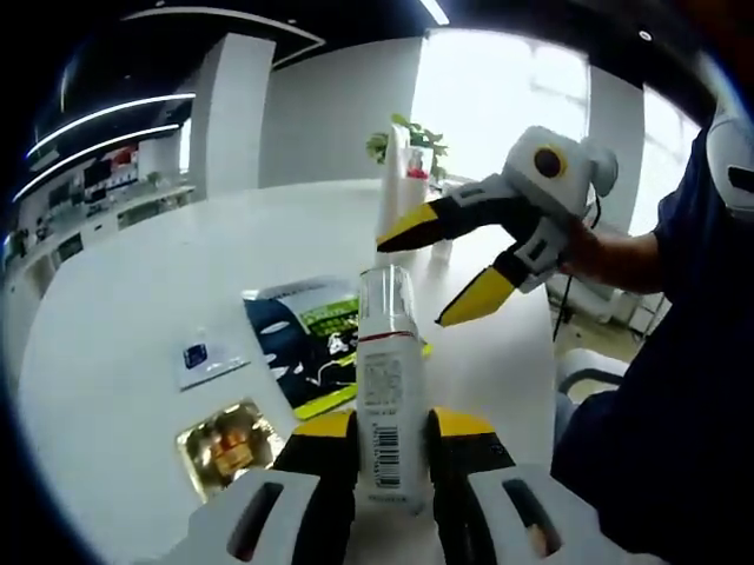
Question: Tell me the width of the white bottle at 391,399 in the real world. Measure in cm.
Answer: 2.8 centimetres

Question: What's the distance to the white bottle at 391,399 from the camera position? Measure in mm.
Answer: 95 millimetres

